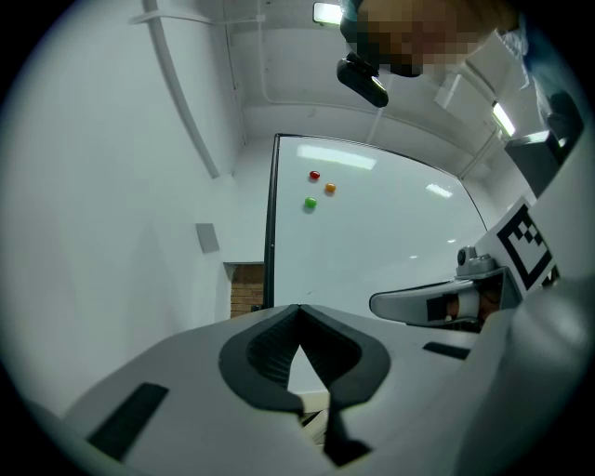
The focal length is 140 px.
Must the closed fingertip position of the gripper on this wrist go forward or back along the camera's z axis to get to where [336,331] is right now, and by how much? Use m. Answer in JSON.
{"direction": "back", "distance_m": 0.047}

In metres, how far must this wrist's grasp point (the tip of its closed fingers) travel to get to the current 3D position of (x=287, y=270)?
0.154

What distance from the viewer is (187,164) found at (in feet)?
2.334

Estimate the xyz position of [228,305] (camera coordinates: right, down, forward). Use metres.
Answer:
(-0.530, 0.511, 0.937)

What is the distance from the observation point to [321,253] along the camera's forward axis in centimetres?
28.1

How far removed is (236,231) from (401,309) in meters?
1.135

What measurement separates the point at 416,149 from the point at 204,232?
10.229 ft

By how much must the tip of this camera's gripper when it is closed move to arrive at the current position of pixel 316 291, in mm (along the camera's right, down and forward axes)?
(26, 46, 139)

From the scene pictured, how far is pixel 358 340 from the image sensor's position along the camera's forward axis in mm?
51

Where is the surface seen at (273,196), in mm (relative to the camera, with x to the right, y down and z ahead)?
(-59, -100, 328)

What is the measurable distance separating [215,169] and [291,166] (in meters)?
0.984

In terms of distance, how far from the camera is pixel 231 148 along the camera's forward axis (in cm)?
123.8

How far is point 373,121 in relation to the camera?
140.0cm

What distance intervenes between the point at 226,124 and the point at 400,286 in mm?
1699

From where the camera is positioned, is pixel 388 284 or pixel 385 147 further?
pixel 385 147

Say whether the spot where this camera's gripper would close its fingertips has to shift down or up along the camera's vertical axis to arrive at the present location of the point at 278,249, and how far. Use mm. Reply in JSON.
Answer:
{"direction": "up", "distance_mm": 30}

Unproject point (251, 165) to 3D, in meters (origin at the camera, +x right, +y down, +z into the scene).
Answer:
(-0.508, -0.782, 1.381)

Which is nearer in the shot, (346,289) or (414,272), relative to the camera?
(346,289)

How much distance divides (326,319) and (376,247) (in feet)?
0.899

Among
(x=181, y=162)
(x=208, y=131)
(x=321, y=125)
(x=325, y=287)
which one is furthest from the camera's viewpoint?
(x=321, y=125)

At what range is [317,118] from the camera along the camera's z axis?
4.670 ft

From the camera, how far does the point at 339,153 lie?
43.7 centimetres

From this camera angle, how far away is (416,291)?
9.8cm

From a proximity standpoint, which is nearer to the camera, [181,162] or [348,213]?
[348,213]

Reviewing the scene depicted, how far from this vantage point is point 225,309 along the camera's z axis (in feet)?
2.948

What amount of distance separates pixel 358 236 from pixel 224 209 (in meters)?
1.018

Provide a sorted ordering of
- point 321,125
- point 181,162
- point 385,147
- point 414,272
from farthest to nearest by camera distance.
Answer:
point 385,147 > point 321,125 > point 181,162 > point 414,272
